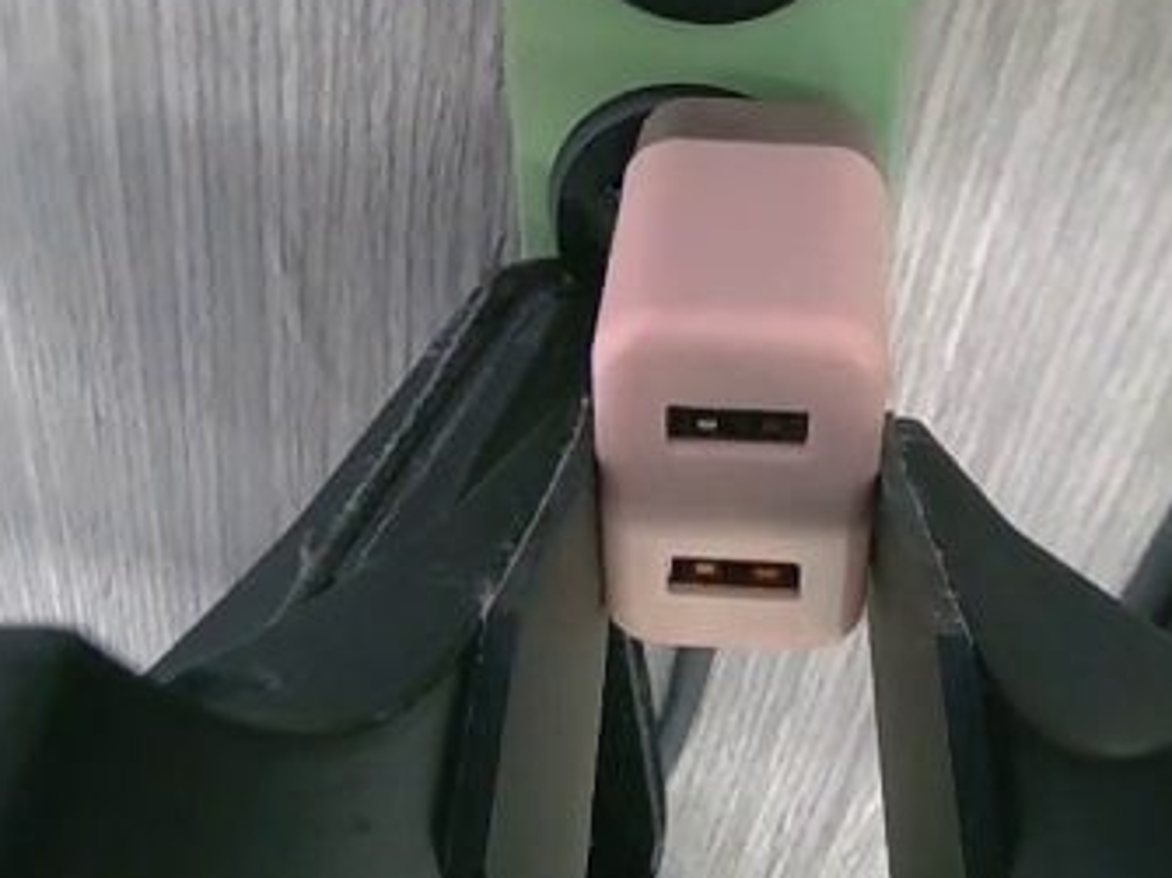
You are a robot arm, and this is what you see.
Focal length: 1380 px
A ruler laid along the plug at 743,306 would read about 58 mm.
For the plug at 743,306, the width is 26 mm.
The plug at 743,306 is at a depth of 121 mm.
